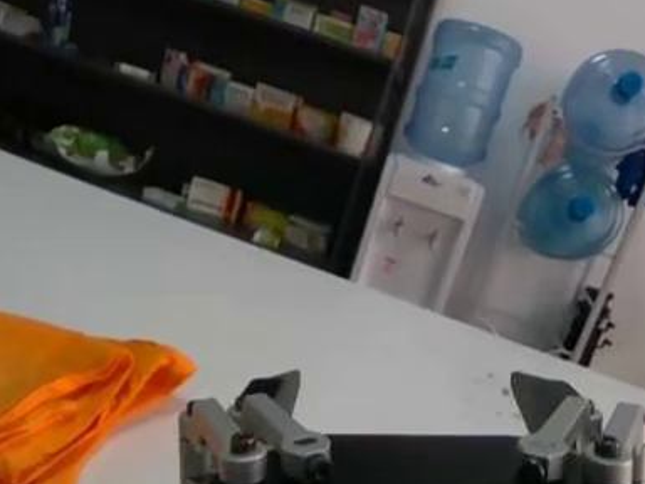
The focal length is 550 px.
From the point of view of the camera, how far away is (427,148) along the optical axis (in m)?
1.650

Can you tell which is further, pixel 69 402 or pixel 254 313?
pixel 254 313

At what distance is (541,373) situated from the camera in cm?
59.1

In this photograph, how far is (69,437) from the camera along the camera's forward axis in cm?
29.6

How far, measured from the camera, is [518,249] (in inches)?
75.17

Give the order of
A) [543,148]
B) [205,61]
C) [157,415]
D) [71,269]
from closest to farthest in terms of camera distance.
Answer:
1. [157,415]
2. [71,269]
3. [543,148]
4. [205,61]

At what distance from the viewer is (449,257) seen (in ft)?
5.285

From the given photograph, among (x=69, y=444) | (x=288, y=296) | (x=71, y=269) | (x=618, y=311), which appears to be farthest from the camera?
(x=618, y=311)

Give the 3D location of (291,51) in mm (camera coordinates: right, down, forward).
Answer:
(-103, -669, 1968)

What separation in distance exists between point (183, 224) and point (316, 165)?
51.57 inches

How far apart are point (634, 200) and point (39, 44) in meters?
1.969

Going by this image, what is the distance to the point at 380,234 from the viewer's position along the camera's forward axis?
64.99 inches

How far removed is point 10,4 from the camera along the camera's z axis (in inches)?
87.51

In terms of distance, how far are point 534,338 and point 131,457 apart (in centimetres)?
187.8

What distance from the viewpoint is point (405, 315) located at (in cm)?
65.2

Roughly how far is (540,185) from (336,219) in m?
0.754

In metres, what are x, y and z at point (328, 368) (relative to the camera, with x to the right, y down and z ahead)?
(0.006, 0.110, 0.477)

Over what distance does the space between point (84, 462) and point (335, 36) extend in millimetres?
1682

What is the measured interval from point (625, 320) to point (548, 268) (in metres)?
0.337

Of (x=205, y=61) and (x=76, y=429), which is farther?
(x=205, y=61)

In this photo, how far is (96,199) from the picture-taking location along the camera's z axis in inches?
29.17

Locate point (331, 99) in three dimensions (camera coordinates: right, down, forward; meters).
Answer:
(0.038, -0.502, 1.968)

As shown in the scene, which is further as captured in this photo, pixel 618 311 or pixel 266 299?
pixel 618 311
